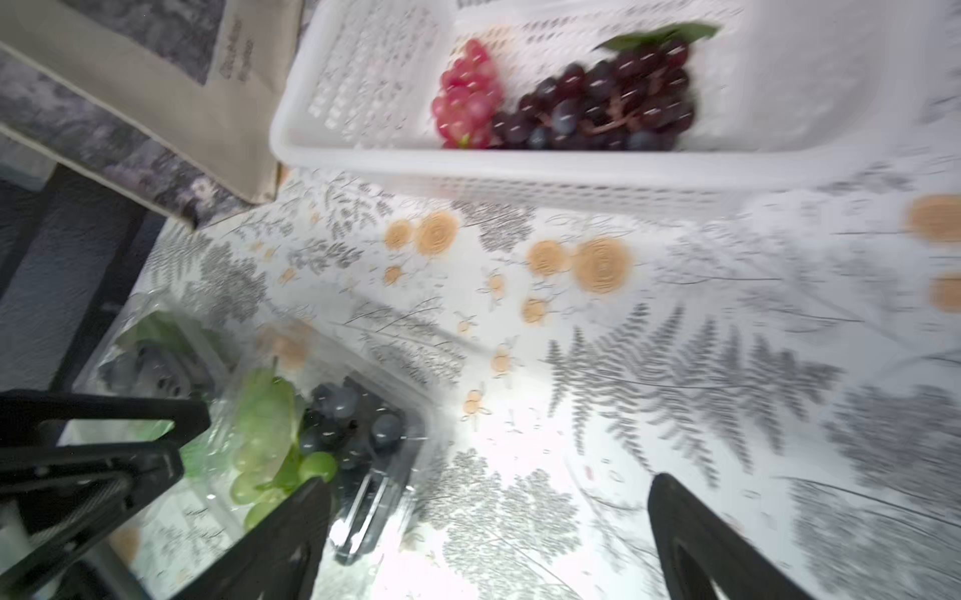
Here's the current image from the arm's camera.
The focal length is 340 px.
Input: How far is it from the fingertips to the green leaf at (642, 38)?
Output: Roughly 259 millimetres.
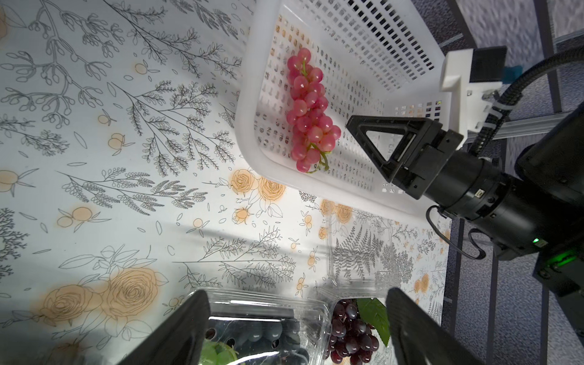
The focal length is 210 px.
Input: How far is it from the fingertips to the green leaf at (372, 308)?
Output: Roughly 298 millimetres.
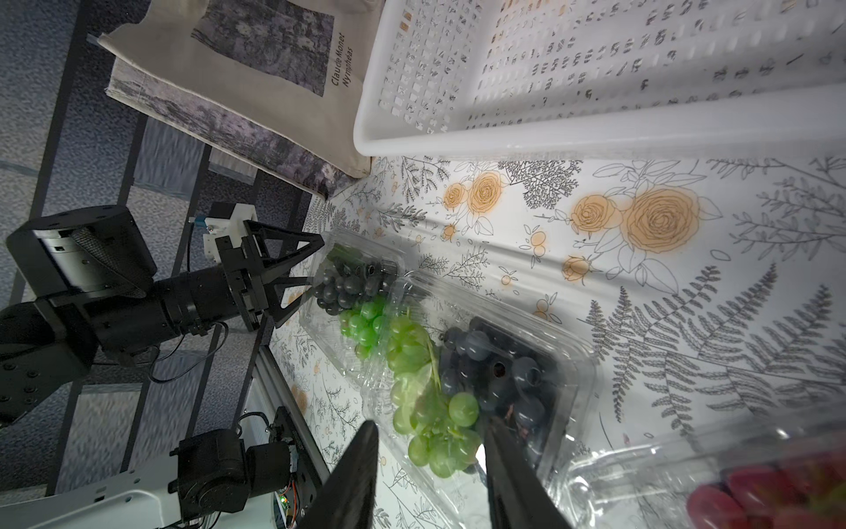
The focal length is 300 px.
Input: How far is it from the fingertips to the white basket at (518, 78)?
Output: Roughly 302 millimetres.
